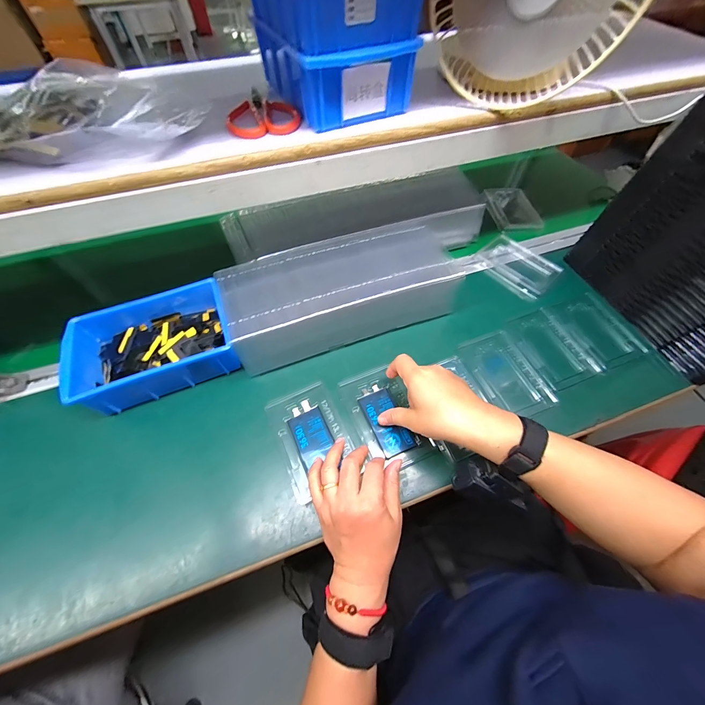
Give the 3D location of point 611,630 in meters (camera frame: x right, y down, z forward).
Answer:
(0.168, 0.180, 0.197)

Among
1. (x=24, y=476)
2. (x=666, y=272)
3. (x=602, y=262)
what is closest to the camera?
(x=24, y=476)

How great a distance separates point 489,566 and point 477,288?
1.330 ft

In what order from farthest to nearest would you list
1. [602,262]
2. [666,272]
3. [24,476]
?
[602,262] → [666,272] → [24,476]

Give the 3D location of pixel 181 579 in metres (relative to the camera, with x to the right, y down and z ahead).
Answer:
(-0.175, 0.231, 0.310)

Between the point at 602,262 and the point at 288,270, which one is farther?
the point at 602,262

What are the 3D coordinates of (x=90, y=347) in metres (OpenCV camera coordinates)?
(-0.360, -0.006, 0.419)

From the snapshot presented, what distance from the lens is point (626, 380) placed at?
430mm

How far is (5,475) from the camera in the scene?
0.34 metres

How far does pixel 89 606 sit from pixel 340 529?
256 mm

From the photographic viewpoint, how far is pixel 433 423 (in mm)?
312

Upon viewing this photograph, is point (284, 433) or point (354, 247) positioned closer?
point (284, 433)

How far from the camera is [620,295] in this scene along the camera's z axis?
19.29 inches

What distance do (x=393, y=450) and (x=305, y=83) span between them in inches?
15.95

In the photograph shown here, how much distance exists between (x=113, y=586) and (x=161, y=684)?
2.374 ft

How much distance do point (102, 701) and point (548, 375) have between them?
81.4 centimetres

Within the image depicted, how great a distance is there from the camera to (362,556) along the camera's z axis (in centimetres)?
29.0

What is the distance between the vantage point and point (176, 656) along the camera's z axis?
2.495 ft

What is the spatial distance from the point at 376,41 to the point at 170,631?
3.940 ft

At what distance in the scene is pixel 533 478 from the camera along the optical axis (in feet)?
0.95

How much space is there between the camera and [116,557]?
0.32 metres

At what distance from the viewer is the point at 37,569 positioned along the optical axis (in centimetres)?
30.8

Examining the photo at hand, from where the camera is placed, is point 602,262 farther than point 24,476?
Yes
